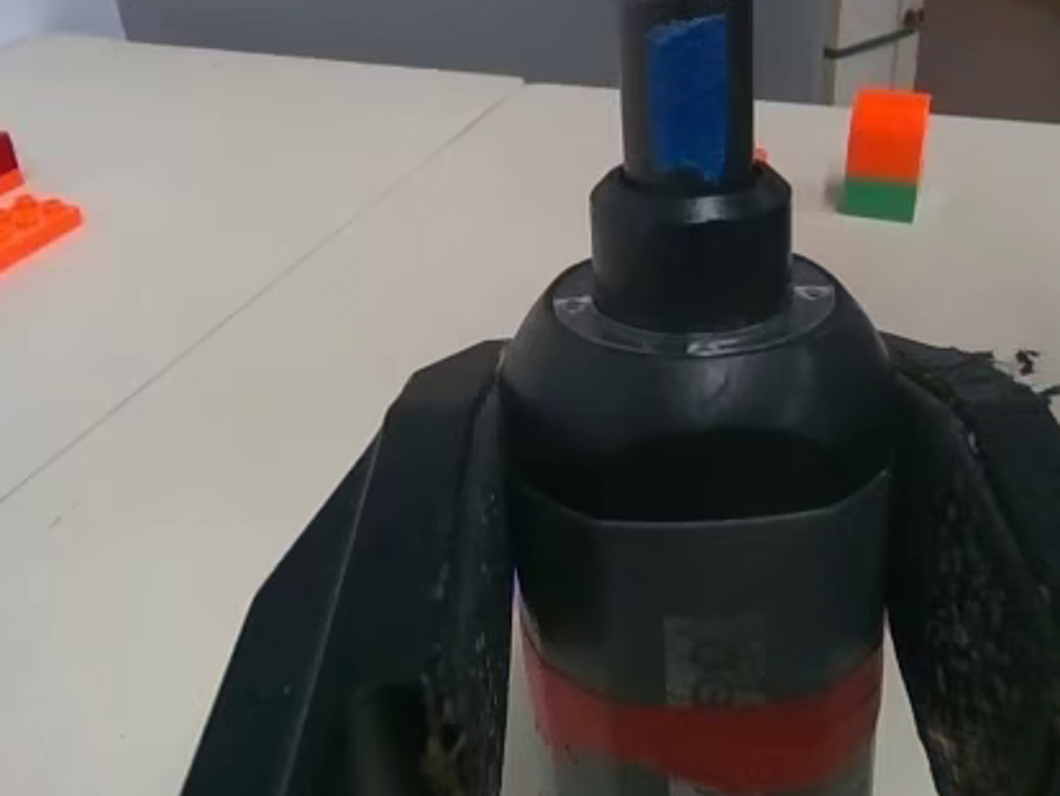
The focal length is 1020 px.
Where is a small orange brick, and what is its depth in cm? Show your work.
Location: (889, 119)
Opposite edges: (850, 131), (926, 141)
Size in pixels = sqrt((926 - 850)^2 + (141 - 131)^2) = 77 px
Real size ≈ 3.3 cm
Depth = focal length * real size / size in pixels = 1020 * 3.3 / 77 = 43.7 cm
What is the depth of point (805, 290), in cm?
8.5
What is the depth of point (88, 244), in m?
0.456
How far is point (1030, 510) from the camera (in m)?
0.067
